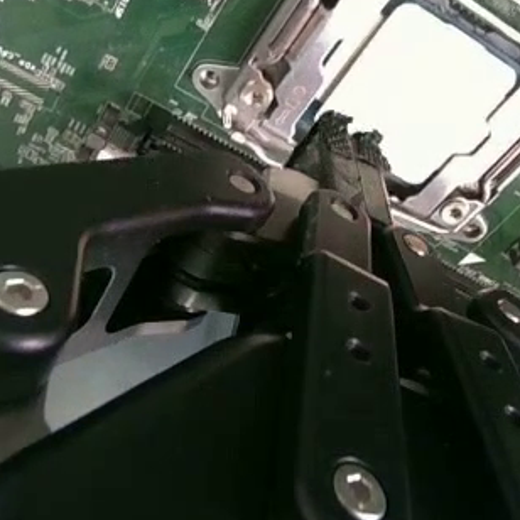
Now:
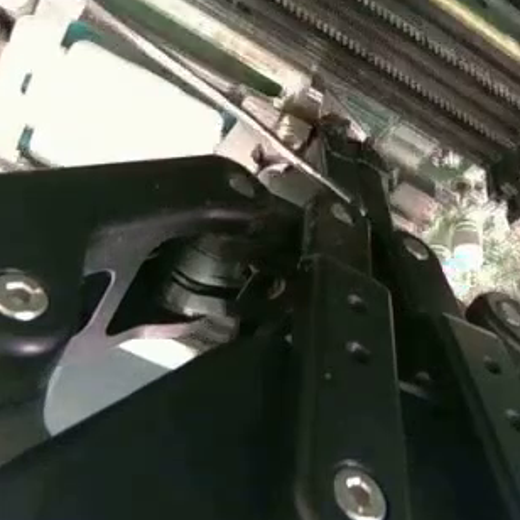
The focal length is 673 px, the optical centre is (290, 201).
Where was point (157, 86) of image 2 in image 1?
[466, 48]
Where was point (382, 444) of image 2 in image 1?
on the gripper
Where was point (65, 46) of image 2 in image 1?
[386, 11]
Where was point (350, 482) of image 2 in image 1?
on the gripper
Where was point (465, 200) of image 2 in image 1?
out of view
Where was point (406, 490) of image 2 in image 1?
on the gripper
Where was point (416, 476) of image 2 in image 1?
on the gripper
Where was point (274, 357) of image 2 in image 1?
on the gripper
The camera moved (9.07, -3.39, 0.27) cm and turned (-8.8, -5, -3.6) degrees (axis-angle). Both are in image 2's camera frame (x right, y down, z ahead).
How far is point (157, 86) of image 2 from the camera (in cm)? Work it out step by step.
Same point in image 1: (466, 48)
Lens distortion: small
Without the rotation = (466, 48) rotated by (8.8, 5, 3.6) degrees = (554, -57)
Disparity in x = 554 - 157 = 397 px
Pixels from centre = 554 - 290 = 264 px
Depth = (focal length · move right - pixels from centre · move ahead) / disparity = (673 · 9.07 - 264 · 0.27) / 397 = (6104.11 - 71.28) / 397 = 6032.83 / 397 = 15.2 cm
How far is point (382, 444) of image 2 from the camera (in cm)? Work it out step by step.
Same point in image 1: it moves with the camera, so can't triangulate
Depth by eye ≈ 6.9 cm
